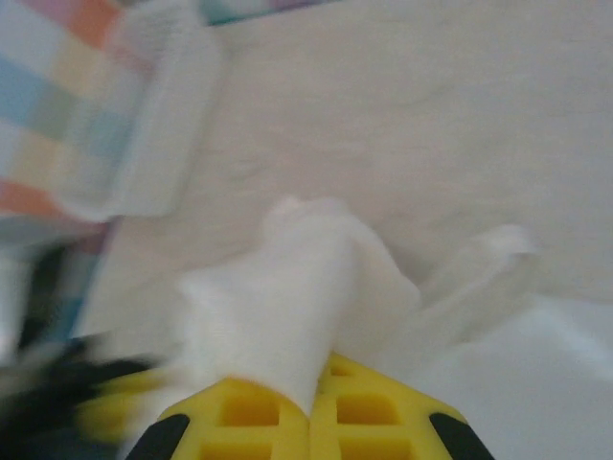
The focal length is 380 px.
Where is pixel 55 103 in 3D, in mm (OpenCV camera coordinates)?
(-409, -213, 618)

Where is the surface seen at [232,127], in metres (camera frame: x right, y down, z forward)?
(-0.102, -0.151, 0.549)

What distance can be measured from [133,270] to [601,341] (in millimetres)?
586

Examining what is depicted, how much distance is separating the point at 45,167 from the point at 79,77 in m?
0.164

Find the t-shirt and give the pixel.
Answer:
(287, 307)

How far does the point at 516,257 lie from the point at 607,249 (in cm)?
5.7

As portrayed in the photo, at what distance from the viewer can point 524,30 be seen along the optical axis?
0.340m

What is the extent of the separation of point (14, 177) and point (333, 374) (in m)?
0.704

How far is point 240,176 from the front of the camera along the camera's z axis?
20.09 inches

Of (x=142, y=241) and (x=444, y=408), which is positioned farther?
(x=142, y=241)

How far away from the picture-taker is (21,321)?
4.82 inches

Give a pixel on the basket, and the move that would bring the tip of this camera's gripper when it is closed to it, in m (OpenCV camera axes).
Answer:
(158, 115), offset (-0.192, -0.189, 0.404)

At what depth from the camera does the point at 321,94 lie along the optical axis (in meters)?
0.464

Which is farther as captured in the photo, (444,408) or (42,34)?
(42,34)

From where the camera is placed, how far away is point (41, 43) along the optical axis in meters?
0.589

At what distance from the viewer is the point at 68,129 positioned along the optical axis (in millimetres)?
640

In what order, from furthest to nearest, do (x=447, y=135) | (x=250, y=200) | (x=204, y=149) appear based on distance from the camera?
(x=204, y=149)
(x=250, y=200)
(x=447, y=135)

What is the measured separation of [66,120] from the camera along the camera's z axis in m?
0.634

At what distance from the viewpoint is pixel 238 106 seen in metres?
0.553
